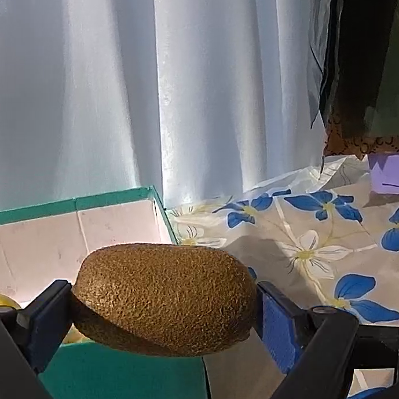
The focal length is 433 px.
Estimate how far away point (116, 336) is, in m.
0.118
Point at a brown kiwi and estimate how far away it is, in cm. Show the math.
Pixel: (164, 300)
Edges: (71, 296), (258, 304)
Size in the image = √((258 - 71)² + (304 - 296)²) = 187 px
Physical size ≈ 5.5 cm
Depth = focal length · physical size / size in the image = 433 · 5.5 / 187 = 12.7 cm
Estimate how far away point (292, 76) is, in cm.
56.0
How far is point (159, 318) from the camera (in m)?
0.115
